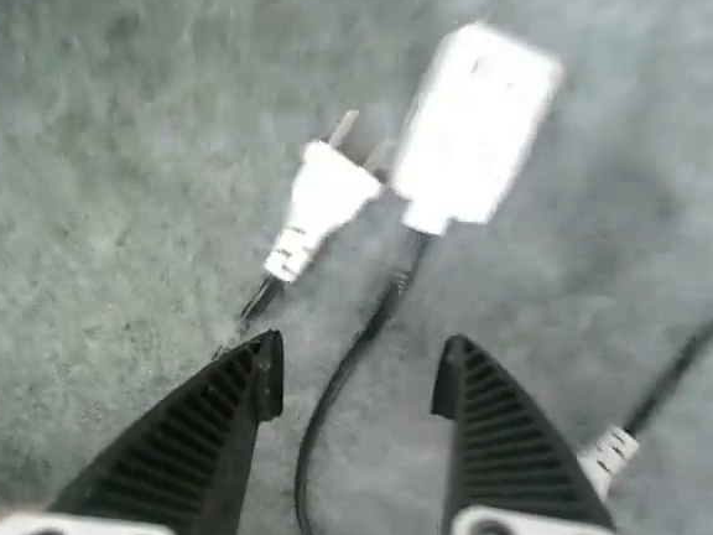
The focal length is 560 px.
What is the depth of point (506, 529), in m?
0.07
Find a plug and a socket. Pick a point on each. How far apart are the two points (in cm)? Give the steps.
Plug: pixel (324, 192), depth ≈ 16.5 cm
Socket: pixel (474, 124), depth ≈ 15.3 cm
Gap in the image plane ≈ 4.4 cm
Depth gap = 16.5 − 15.3 = 1.2 cm
Distance = √(gap in the image plane² + depth gap²) = √(4.4² + 1.2²) = 4.6 cm
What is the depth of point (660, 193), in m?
0.18
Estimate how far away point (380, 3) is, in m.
0.16
